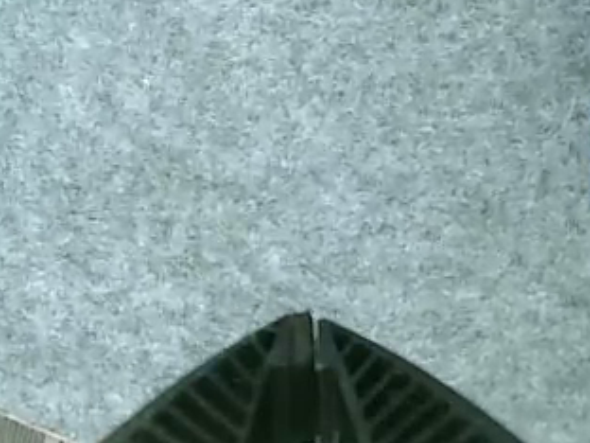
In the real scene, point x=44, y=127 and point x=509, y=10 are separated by 0.14 m, point to point.
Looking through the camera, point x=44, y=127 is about 0.27 m away.
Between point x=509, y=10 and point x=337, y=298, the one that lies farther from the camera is point x=337, y=298.
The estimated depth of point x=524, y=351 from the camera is 0.23 m.
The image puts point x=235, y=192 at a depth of 0.25 m.
